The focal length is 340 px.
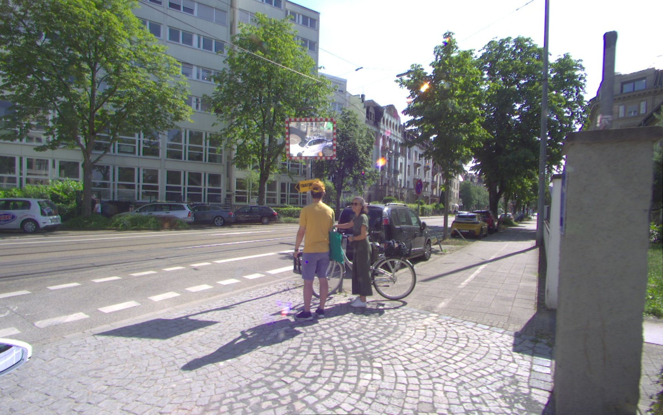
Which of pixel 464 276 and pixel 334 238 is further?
pixel 464 276

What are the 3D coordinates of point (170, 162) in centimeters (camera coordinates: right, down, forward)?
(-1463, -447, 3061)

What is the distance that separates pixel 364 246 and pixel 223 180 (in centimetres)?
3042

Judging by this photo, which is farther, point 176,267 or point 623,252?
point 176,267

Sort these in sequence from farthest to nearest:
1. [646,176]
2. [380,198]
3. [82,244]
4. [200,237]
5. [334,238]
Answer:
[380,198]
[200,237]
[82,244]
[334,238]
[646,176]

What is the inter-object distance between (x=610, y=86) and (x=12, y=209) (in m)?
19.5

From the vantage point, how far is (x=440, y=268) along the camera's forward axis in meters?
8.90

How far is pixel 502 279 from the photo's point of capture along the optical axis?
7.49 meters

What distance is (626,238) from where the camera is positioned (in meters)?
2.18

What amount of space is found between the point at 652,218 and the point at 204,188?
33.5 m

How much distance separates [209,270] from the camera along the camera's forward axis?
7812 mm

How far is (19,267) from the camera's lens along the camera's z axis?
23.8 ft

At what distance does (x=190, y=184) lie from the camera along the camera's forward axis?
114ft

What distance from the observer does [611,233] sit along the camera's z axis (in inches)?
87.7

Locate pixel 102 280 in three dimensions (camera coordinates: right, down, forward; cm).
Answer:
(-434, 120, 641)

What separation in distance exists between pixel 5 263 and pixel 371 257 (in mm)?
8179

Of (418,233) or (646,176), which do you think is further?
(418,233)

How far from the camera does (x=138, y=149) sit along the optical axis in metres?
29.4

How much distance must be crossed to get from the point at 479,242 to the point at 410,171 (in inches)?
2466

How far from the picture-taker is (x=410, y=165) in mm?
77173

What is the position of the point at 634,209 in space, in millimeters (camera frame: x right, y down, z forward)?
(1943, -25, 2174)

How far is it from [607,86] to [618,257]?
118 centimetres

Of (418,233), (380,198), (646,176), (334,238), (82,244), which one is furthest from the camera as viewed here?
(380,198)
